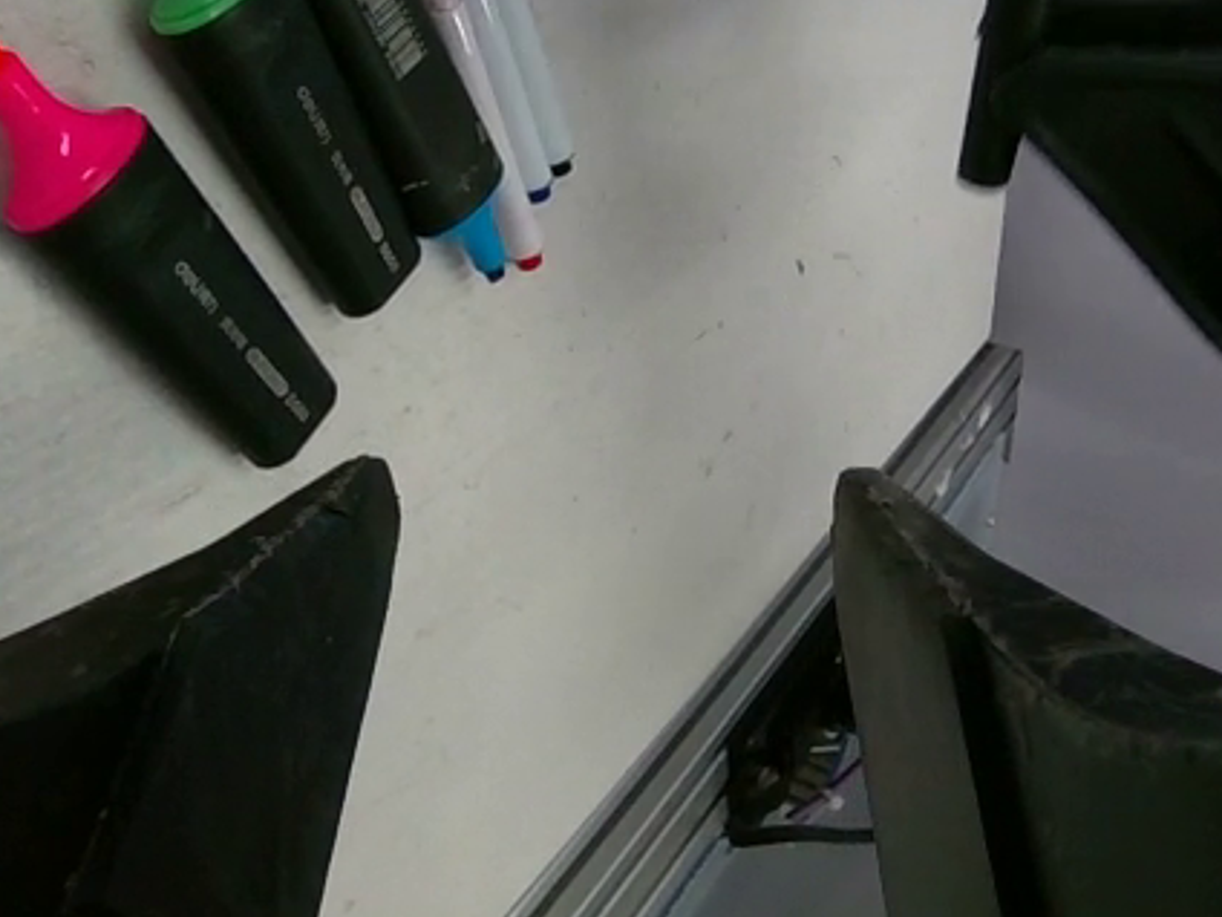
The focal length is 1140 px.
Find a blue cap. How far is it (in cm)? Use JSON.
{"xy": [476, 235], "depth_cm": 25.9}
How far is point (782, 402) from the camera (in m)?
0.461
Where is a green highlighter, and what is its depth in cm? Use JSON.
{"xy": [232, 18], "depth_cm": 18.6}
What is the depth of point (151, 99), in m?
0.194
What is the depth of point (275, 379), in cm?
21.6
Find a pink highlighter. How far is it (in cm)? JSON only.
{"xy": [105, 200], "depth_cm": 17.4}
